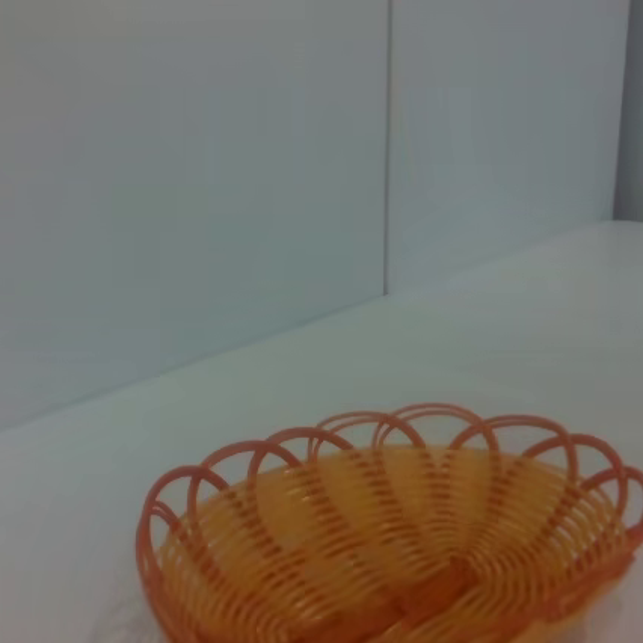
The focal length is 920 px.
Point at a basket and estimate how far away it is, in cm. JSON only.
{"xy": [390, 553], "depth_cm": 33.1}
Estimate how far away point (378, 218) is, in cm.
66.7
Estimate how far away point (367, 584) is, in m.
0.318
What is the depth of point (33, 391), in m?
0.497
